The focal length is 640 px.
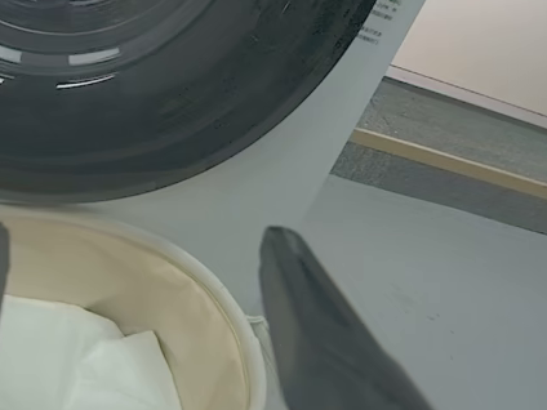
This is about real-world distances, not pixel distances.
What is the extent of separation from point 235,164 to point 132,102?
0.124 m

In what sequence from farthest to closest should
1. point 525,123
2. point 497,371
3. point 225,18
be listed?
point 525,123, point 497,371, point 225,18

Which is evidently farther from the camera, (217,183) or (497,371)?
(497,371)

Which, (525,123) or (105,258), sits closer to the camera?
(105,258)

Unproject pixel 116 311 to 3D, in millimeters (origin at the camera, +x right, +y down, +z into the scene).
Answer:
(-158, 109, 632)

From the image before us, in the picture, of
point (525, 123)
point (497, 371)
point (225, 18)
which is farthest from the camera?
point (525, 123)

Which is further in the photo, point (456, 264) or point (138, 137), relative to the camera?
point (456, 264)

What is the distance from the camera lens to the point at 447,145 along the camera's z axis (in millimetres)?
1425

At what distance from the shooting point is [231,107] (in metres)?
0.494

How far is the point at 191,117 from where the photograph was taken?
0.495m

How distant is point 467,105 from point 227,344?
1.229 m

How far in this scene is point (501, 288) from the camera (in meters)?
1.256

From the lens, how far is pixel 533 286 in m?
1.307

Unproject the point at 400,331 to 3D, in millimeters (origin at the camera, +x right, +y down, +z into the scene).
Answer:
(185, 191, 1016)

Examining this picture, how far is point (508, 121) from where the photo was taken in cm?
162.4

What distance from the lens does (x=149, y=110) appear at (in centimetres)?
48.9

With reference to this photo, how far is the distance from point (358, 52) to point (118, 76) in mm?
194

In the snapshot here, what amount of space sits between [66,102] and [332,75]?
0.714 feet

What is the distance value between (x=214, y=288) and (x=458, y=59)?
1.236m

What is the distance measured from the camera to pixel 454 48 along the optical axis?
1.603m

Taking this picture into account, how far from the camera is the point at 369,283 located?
3.573 feet

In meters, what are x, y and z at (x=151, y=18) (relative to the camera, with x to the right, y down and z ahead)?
(-0.096, -0.147, 0.489)

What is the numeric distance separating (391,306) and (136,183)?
0.644 m
